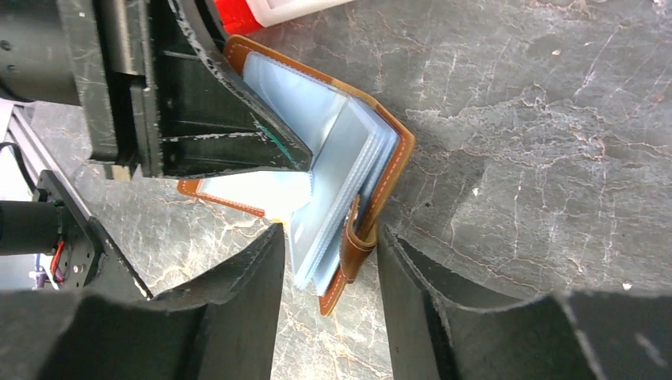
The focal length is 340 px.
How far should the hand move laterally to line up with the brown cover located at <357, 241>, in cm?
right: 1.1
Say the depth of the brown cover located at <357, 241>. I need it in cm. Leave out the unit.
14.3
